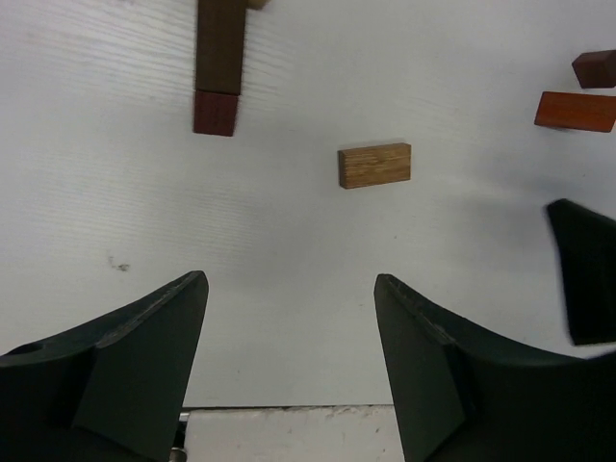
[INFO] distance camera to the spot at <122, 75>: 25.0 centimeters
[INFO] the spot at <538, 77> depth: 33.1 centimeters
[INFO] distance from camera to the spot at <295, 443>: 39.8 centimeters
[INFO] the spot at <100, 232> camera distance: 27.9 centimeters
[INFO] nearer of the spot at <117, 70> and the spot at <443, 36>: The spot at <117, 70>
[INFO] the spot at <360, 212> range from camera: 33.0 centimeters
